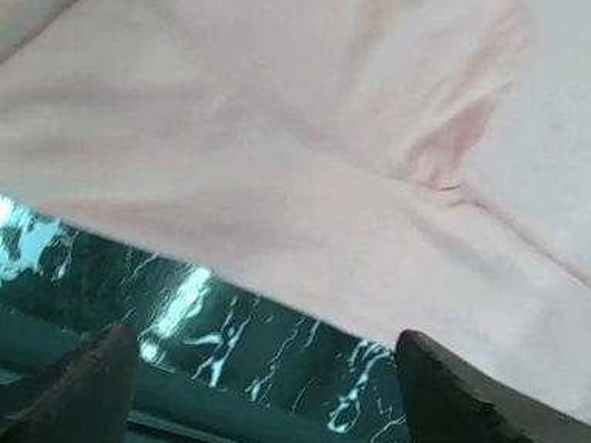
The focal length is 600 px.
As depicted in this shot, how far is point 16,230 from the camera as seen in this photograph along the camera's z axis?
0.860ft

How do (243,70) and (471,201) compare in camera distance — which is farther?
(471,201)

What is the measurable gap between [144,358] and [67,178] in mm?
117

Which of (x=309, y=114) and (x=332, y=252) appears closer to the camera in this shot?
(x=309, y=114)

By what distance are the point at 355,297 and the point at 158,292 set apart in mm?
129

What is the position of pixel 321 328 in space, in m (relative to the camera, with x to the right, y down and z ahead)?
(0.016, 0.068, 0.380)

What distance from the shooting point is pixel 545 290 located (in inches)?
18.89

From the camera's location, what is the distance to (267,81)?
28.4cm

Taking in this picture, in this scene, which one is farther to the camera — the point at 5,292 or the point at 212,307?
the point at 212,307

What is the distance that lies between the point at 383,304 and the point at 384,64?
0.514 ft

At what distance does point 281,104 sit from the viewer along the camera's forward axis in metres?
0.29

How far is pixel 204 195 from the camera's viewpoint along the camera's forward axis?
0.29 m

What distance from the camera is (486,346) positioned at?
0.47 m

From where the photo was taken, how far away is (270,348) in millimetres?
365

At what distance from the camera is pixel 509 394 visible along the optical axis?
0.10 m

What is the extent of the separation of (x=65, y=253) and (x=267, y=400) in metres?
0.17

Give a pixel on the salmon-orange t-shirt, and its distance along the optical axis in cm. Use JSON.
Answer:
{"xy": [395, 113], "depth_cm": 32.9}

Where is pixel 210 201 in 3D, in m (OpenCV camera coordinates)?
(-0.042, -0.010, 0.297)
